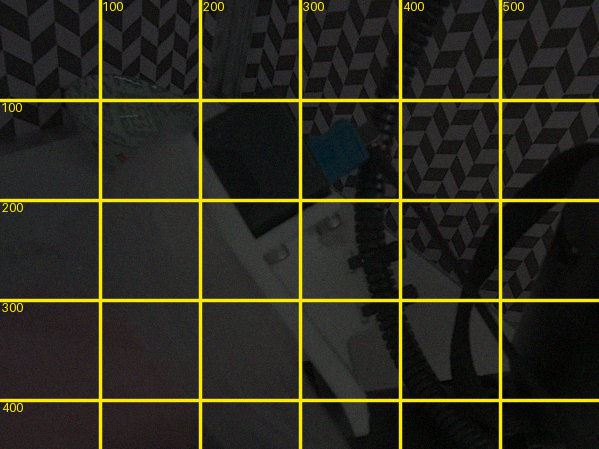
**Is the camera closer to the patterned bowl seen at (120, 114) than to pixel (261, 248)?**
No.

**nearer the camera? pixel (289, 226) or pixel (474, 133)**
Pixel (289, 226).

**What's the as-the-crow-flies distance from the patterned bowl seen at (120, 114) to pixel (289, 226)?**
0.469 m.

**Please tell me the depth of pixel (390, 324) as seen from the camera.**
0.142 m.

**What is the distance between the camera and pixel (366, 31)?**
0.646 m.

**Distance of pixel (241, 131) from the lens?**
0.136 m.

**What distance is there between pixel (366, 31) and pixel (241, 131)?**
0.560 m.

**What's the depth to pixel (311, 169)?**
0.135 m.

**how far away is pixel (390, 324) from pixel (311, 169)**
0.049 m.

